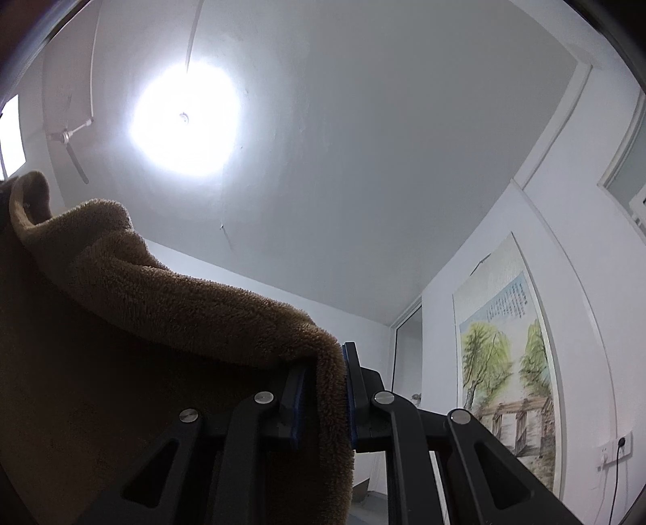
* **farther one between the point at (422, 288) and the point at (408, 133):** The point at (422, 288)
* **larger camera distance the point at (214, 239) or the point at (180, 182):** The point at (214, 239)
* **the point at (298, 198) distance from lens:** 6 feet
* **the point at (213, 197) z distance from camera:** 7 feet
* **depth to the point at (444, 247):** 6 feet
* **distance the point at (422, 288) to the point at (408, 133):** 5 feet
